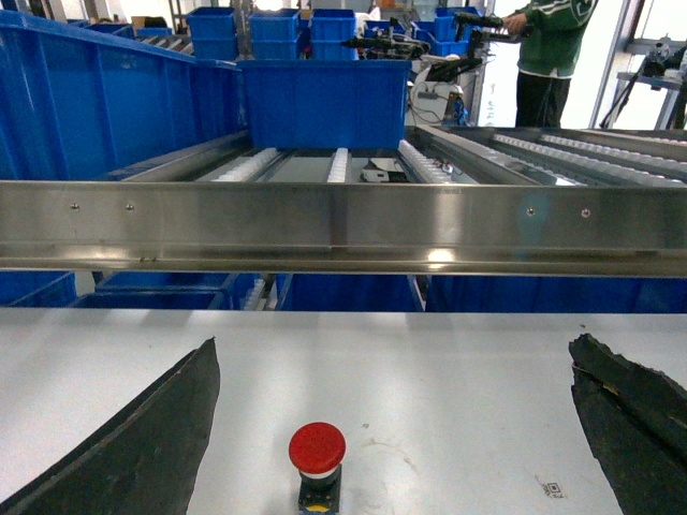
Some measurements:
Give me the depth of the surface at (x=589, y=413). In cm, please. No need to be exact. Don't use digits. ten centimetres
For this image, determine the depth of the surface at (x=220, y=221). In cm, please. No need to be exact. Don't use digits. forty-four centimetres
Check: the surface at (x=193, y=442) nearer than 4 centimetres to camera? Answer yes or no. no
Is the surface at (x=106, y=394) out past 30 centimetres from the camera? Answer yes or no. yes
